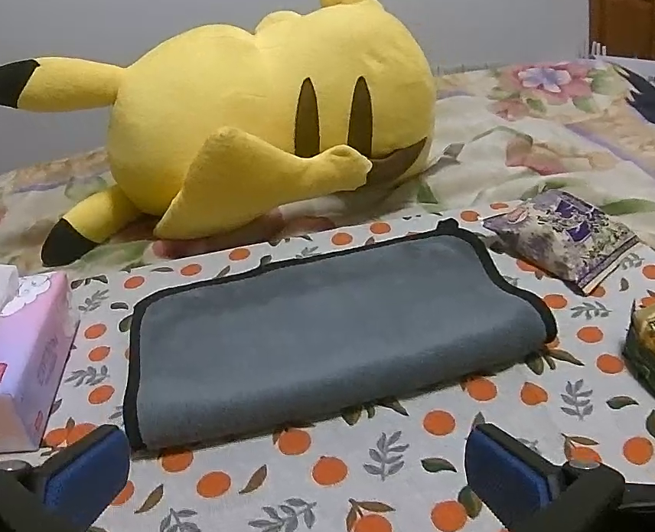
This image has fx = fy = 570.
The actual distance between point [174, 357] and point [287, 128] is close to 12 in.
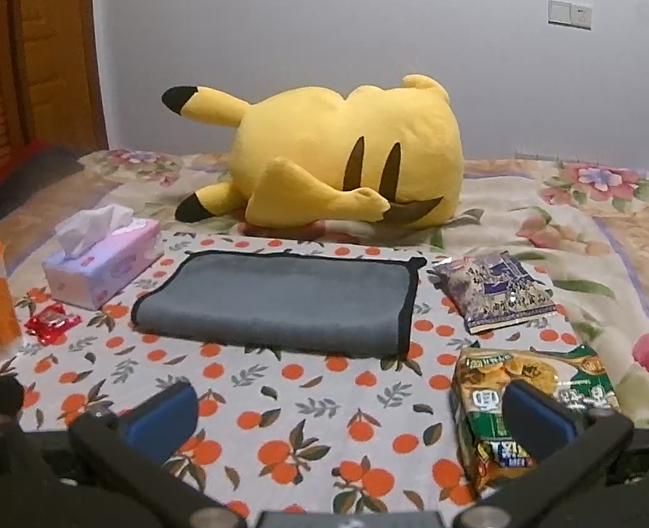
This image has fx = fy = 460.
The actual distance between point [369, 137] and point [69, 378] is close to 21 in.
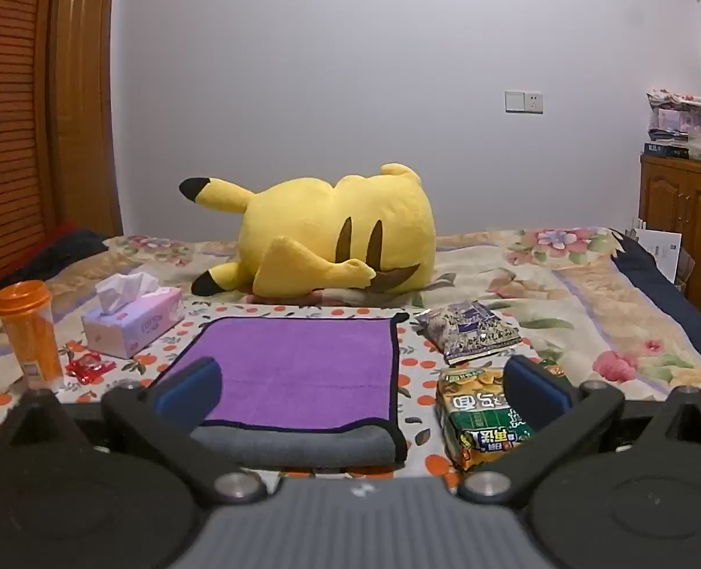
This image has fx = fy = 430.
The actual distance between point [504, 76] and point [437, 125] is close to 15 in.
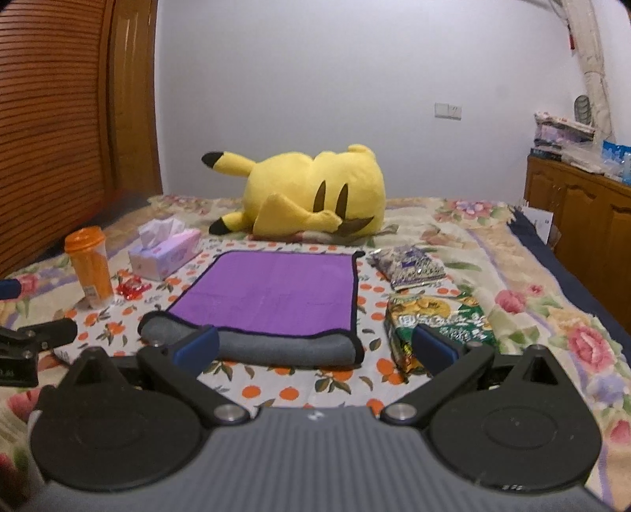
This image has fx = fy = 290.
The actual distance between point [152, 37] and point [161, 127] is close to 29 in.
